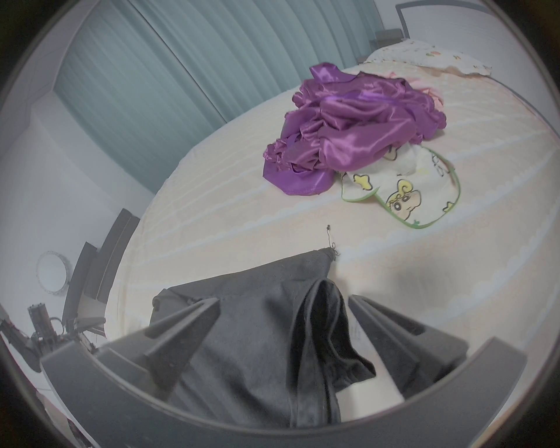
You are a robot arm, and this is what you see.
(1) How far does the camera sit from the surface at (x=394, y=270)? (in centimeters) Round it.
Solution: Approximately 11 centimeters.
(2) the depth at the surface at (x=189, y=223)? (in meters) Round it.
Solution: Approximately 0.32 meters.
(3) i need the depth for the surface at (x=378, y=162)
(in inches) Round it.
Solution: Approximately 5 inches.
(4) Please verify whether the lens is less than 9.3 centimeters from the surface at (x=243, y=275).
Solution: No.
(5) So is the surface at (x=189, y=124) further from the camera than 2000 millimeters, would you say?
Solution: No.
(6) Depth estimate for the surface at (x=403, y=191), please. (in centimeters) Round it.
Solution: Approximately 12 centimeters.
